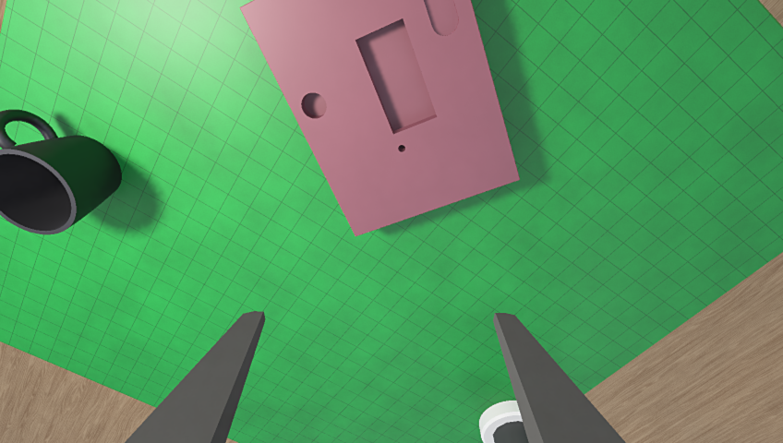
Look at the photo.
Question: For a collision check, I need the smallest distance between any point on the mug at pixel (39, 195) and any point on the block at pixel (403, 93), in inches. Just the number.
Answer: 7.6

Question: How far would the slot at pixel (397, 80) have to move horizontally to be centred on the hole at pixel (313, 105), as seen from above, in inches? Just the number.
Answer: 2.8

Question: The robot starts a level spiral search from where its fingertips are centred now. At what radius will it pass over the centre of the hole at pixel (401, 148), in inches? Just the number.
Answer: 0.4

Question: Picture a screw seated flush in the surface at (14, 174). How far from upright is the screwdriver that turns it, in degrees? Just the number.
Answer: 85

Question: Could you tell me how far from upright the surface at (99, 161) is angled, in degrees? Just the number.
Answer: 7

